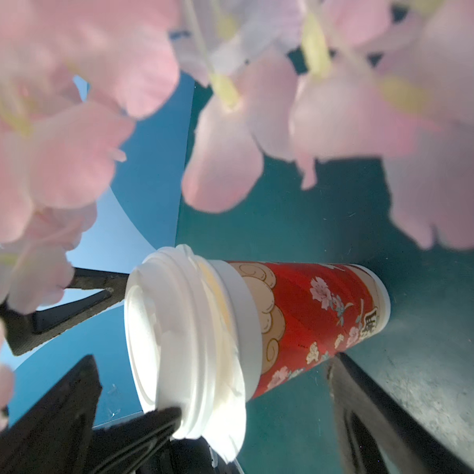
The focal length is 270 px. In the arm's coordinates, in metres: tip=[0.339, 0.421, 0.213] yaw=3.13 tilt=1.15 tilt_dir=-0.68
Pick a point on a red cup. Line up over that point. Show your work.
Red cup: at (313, 319)
Going straight down, the gripper lands at: (441, 326)
Offset right in the picture ≈ -0.026 m
Offset up in the picture ≈ 0.009 m
Picture right, in the arm's axes = (cos(yaw), sin(yaw)) = (cos(3.13), sin(3.13)) = (-1.000, 0.012)
Picture up, in the arm's axes = (-sin(yaw), cos(yaw)) = (-0.012, -1.000)
Move = offset right × picture right + offset up × picture up = -0.026 × (-1.000, 0.012) + 0.009 × (-0.012, -1.000) = (0.026, -0.009) m
Target = tip + move = (0.339, 0.421) + (0.026, -0.009) = (0.365, 0.412) m
Distance to move = √(0.026² + (-0.009)²) = 0.028 m
Already lined up (within 0.02 m)? 0.028 ≥ 0.02, so no
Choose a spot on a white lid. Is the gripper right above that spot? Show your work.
White lid: at (155, 327)
Going straight down, the gripper lands at: (441, 326)
Offset right in the picture ≈ -0.038 m
Offset up in the picture ≈ 0.012 m
Picture right, in the arm's axes = (cos(yaw), sin(yaw)) = (cos(3.13), sin(3.13)) = (-1.000, 0.012)
Picture up, in the arm's axes = (-sin(yaw), cos(yaw)) = (-0.012, -1.000)
Move = offset right × picture right + offset up × picture up = -0.038 × (-1.000, 0.012) + 0.012 × (-0.012, -1.000) = (0.038, -0.012) m
Target = tip + move = (0.339, 0.421) + (0.038, -0.012) = (0.377, 0.409) m
Distance to move = √(0.038² + (-0.012)²) = 0.040 m
Lined up (within 0.02 m)? 0.040 ≥ 0.02, so no
